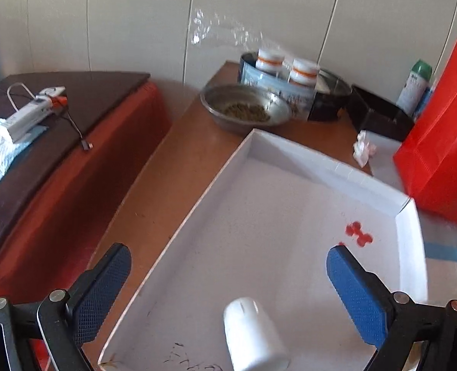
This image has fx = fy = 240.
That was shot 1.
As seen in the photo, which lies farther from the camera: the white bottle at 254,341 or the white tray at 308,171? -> the white tray
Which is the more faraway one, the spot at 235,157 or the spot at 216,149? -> the spot at 216,149
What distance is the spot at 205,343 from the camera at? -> 15.6 centimetres
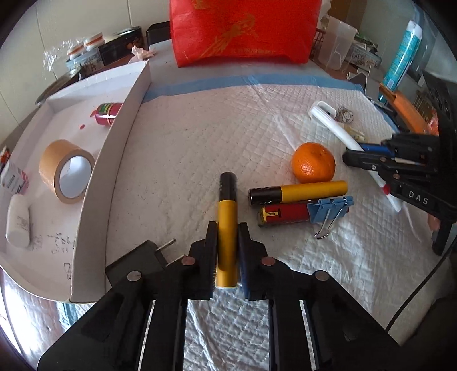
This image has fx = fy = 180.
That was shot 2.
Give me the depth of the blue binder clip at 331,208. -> 10.7 centimetres
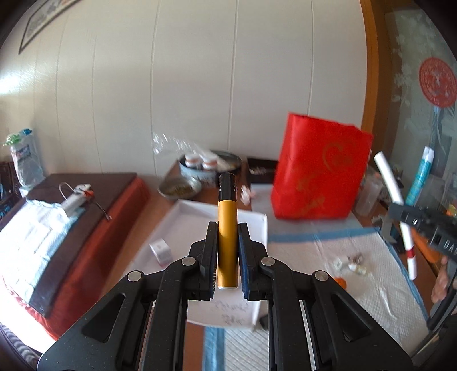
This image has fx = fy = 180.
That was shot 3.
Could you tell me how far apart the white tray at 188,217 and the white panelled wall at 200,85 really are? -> 59.2 centimetres
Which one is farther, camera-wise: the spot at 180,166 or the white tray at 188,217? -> the spot at 180,166
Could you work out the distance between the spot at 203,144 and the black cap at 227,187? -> 75.6 centimetres
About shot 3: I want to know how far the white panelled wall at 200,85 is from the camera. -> 70.9 centimetres
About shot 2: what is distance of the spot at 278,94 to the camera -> 21.8 centimetres
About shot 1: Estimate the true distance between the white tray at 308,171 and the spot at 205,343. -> 24.0 centimetres
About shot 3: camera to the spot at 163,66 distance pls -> 64.9 centimetres
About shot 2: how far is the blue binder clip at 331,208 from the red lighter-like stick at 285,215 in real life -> 3.4 centimetres
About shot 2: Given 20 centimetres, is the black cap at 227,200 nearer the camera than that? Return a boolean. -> true
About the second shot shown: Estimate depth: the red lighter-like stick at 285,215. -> 11.7 centimetres
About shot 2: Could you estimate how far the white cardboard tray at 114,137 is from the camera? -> 13.0 centimetres
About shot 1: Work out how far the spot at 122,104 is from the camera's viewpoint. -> 54.8 centimetres
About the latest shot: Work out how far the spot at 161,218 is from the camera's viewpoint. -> 47.6 centimetres
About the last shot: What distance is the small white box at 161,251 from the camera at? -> 31.8 centimetres
